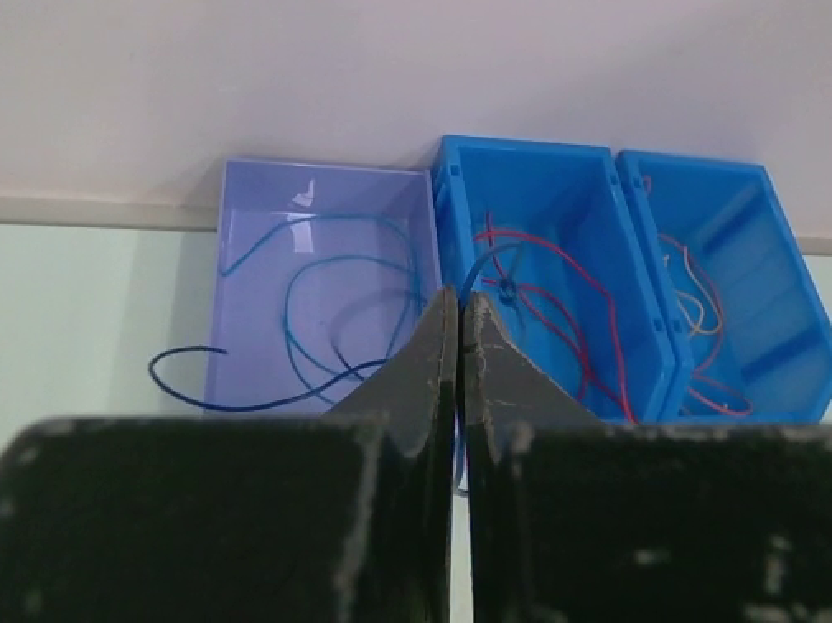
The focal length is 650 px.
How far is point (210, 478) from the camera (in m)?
0.03
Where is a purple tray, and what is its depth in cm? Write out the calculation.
Position in the image: (343, 248)
Edge pixels: (318, 384), (335, 167)
Apparent size = sqrt((335 - 318)^2 + (384 - 167)^2) = 218 px
Physical size ≈ 17.6 cm
Depth = focal length * physical size / apparent size = 650 * 17.6 / 218 = 52.5 cm
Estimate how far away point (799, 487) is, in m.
0.03
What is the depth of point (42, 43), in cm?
40.6
